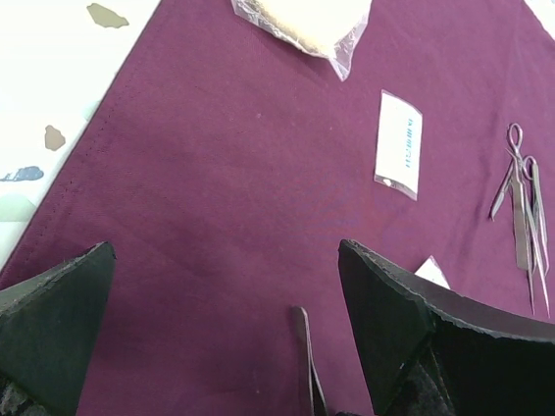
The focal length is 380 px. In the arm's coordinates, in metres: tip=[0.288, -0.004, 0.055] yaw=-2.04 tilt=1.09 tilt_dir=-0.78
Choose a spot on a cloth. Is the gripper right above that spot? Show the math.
Cloth: pixel (220, 163)
Where the gripper would land: (183, 247)
Gap right in the image ~ 0.019 m
Gap up in the image ~ 0.043 m
Image right, in the arm's axes = (cos(yaw), sin(yaw)) = (cos(-2.04), sin(-2.04)) = (-0.452, -0.892)
Image up, in the arm's axes = (-sin(yaw), cos(yaw)) = (0.892, -0.452)
Move = gap right * image right + gap up * image up = 0.019 * (-0.452, -0.892) + 0.043 * (0.892, -0.452) = (0.030, -0.036) m
Goal = tip + move = (0.288, -0.004) + (0.030, -0.036) = (0.318, -0.040) m
Length of the move = sqrt(0.030**2 + (-0.036)**2) = 0.047 m
Lined up (within 0.02 m)? 0.047 >= 0.02, so no
